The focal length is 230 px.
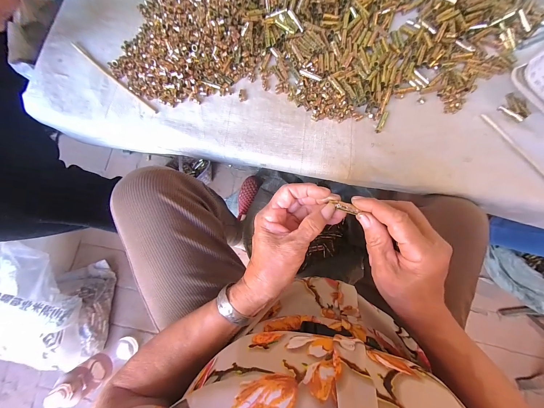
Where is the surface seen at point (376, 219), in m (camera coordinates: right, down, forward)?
(0.103, 0.015, 0.225)

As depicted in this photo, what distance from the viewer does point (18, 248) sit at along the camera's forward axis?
0.668 meters

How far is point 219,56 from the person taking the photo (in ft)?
1.282

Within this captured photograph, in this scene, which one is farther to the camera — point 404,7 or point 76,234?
point 76,234

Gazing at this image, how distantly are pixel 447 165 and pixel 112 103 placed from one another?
22.43 inches

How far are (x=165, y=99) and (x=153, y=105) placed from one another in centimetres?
2.3

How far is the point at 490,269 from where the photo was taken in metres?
0.840

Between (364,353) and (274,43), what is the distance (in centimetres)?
47.2

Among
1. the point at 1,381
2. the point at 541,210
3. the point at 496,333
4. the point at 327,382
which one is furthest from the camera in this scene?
the point at 496,333

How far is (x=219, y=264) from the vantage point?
36.3cm

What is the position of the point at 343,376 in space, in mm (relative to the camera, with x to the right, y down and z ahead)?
(54, 129, 171)

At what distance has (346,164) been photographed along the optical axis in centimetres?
36.8

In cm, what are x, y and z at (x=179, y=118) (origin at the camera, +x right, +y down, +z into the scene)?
(-15.9, -14.6, 39.0)

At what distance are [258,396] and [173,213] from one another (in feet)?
0.778

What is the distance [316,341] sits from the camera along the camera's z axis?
0.209m

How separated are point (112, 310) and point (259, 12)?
0.903 metres

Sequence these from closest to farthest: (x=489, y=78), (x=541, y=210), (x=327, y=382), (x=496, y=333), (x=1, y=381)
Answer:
1. (x=327, y=382)
2. (x=541, y=210)
3. (x=489, y=78)
4. (x=1, y=381)
5. (x=496, y=333)

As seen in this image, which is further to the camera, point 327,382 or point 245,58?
point 245,58

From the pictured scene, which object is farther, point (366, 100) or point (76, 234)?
point (76, 234)

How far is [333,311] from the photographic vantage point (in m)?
0.311

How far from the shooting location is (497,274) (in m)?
0.830

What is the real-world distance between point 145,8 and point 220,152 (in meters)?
0.323

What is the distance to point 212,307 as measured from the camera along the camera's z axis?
0.851 ft
